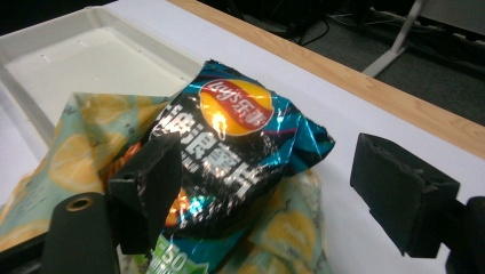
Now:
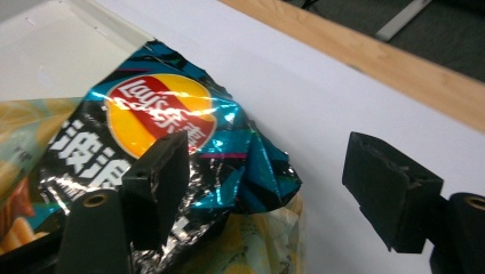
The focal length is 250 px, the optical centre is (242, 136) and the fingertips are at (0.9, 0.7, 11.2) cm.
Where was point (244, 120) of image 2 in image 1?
[293, 108]
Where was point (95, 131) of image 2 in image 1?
[191, 112]
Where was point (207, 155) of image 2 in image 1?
[267, 132]
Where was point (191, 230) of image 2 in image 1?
[260, 177]
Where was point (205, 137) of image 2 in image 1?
[266, 119]
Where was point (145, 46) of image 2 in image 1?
[207, 63]
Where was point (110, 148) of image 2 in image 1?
[201, 124]
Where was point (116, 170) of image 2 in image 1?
[204, 139]
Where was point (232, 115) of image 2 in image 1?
[284, 106]
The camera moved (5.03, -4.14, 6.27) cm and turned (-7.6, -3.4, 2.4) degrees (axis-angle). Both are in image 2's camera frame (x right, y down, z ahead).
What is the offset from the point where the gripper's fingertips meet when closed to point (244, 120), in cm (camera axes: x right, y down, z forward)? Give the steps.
In image 1: (293, 108)
Lens distortion: small
Corrected for the turn = (293, 108) rotated by (7.6, 3.4, -2.4) degrees = (308, 71)
Disparity in x = 308 - 244 = 64 px
Pixels from centre = 308 - 242 = 66 px
Depth = (focal length · move right - pixels from centre · move ahead) / disparity = (250 · 5.03 - 66 · 6.27) / 64 = (1257.5 - 413.82) / 64 = 843.68 / 64 = 13.2 cm
Right of the camera = (x - centre x) · depth / focal length = (244 - 242) · 13.2 / 250 = 0.1 cm
Down from the camera = (y - centre y) · depth / focal length = (120 - 136) · 13.2 / 250 = -0.8 cm
Offset = (right, down, depth) - fingertips = (0.1, -0.8, 13.2) - (0.9, 0.7, 11.2) = (-0.8, -1.5, 2.0) cm
If I closed now, would that point be between the fingertips? no
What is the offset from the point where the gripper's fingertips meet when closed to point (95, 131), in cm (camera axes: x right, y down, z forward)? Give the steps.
In image 1: (191, 112)
Lens distortion: small
Corrected for the turn = (191, 112) rotated by (7.6, 3.4, -2.4) degrees = (204, 80)
Disparity in x = 204 - 95 = 109 px
Pixels from centre = 204 - 242 = -38 px
Depth = (focal length · move right - pixels from centre · move ahead) / disparity = (250 · 5.03 - (-38) · 6.27) / 109 = (1257.5 - (-238.26)) / 109 = 1495.76 / 109 = 13.7 cm
Right of the camera = (x - centre x) · depth / focal length = (95 - 242) · 13.7 / 250 = -8.1 cm
Down from the camera = (y - centre y) · depth / focal length = (131 - 136) · 13.7 / 250 = -0.3 cm
Offset = (right, down, depth) - fingertips = (-8.1, -0.3, 13.7) - (0.9, 0.7, 11.2) = (-9.0, -1.0, 2.5) cm
If I closed now, would that point be between the fingertips? no
